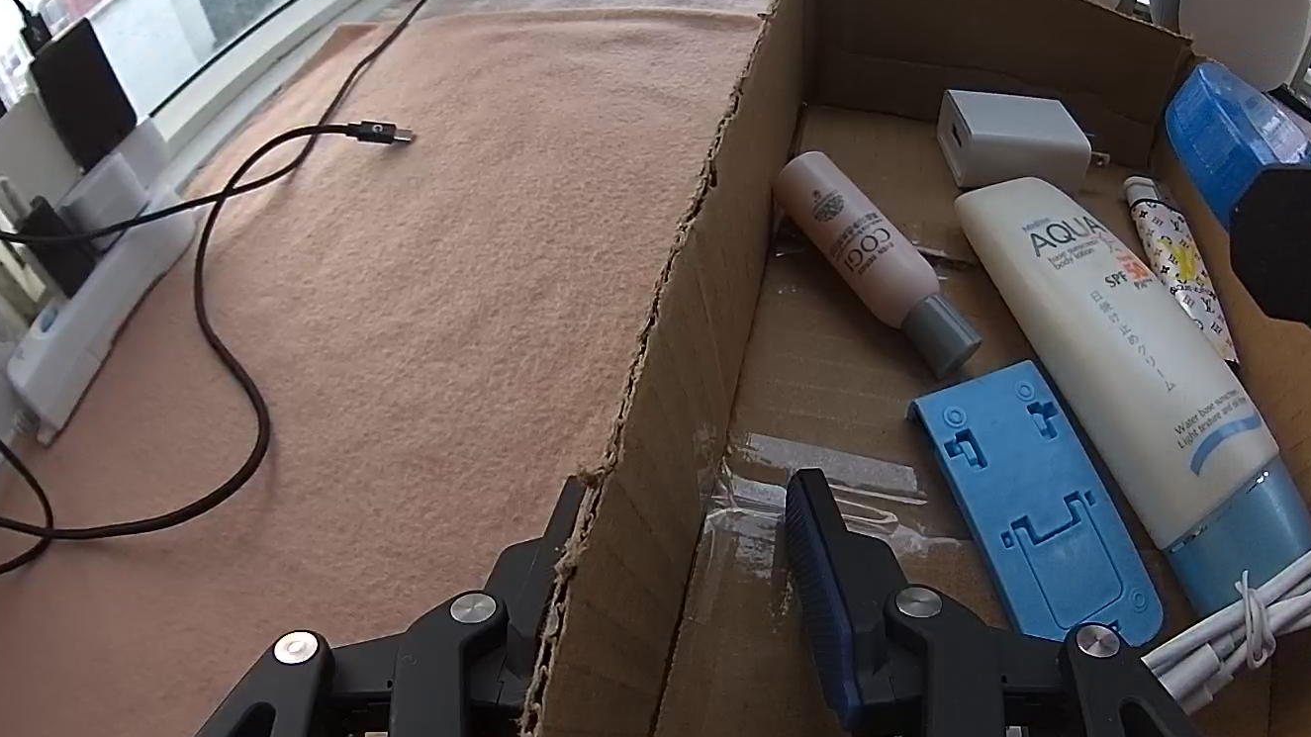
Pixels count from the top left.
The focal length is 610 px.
Q: Suppose a radar at the camera lens pinged once. Would the echo off the sunscreen tube near (1181, 437) arrive before the echo off the pink lotion tube near (880, 263)?
(A) no
(B) yes
A: B
Q: If the pink lotion tube near (880, 263) were moved to the other side of the sunscreen tube near (1181, 437), which way would it travel in the picture, right or left?
(A) left
(B) right
A: B
Q: Which way does the sunscreen tube near (1181, 437) slide in the picture if it's pulled away from the pink lotion tube near (880, 263), left or right?
(A) left
(B) right
A: B
Q: Suppose a depth sensor's output is colored so far things are bright and near things are dark. Which of the sunscreen tube near (1181, 437) or the pink lotion tube near (880, 263) shows up darker?
(A) the sunscreen tube
(B) the pink lotion tube
A: A
